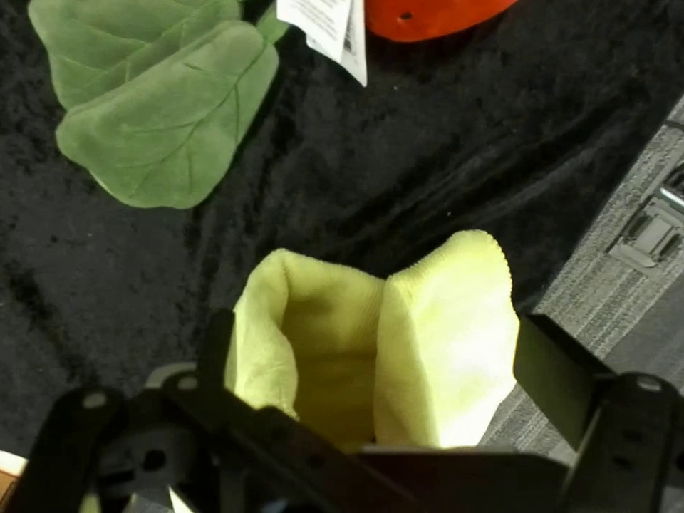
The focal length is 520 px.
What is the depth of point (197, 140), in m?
0.20
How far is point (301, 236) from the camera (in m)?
0.24
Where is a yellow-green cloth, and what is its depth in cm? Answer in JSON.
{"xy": [411, 357], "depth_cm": 20.9}
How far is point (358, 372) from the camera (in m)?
0.23
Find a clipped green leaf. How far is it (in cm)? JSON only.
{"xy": [154, 134], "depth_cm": 18.8}
